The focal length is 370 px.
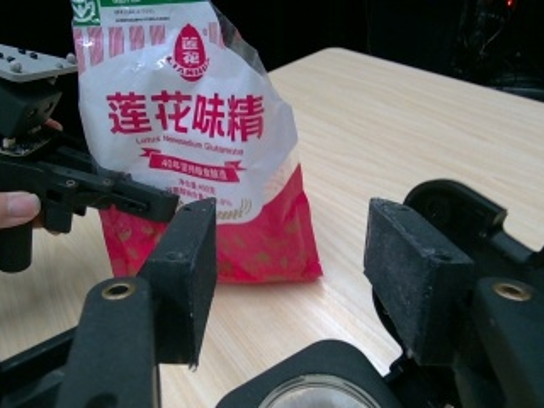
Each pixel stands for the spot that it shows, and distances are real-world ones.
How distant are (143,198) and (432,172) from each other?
0.921ft

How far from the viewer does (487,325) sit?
0.206 ft

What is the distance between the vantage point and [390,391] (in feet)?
0.479

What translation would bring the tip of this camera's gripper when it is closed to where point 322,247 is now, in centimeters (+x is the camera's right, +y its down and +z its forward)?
(3.7, 3.0, 20.1)

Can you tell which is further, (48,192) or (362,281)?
(362,281)

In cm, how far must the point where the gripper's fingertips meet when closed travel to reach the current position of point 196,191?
13.7

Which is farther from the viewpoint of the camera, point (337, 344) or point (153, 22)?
point (153, 22)

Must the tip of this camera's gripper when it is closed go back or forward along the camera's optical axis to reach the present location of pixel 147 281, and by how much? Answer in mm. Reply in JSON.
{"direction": "back", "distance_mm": 43}

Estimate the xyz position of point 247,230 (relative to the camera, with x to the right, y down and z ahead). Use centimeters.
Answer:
(-1.7, 1.8, 25.7)

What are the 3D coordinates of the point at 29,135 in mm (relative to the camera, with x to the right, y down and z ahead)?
(-156, -44, 232)

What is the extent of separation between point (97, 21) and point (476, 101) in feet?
1.451

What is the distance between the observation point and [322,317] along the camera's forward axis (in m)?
0.264

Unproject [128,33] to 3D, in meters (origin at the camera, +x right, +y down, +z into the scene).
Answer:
(-0.080, -0.095, 0.203)

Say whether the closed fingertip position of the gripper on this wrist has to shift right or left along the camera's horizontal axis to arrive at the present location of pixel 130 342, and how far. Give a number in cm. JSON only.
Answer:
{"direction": "left", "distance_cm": 2.7}

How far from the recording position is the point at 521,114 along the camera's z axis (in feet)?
1.423

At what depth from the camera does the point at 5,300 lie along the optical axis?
1.007ft

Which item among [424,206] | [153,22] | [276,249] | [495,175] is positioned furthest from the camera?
[495,175]

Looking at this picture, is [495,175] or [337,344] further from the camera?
[495,175]

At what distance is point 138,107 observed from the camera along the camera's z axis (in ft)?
0.702

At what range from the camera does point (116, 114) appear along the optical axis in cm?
21.5

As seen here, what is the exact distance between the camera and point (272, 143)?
0.753 ft

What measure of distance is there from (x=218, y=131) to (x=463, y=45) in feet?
5.976

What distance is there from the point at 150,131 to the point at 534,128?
40.9 centimetres

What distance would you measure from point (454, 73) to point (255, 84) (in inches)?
69.52

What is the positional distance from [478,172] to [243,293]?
0.257 metres

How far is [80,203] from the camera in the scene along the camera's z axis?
0.739 feet

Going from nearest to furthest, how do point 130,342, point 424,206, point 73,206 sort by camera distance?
point 130,342
point 424,206
point 73,206
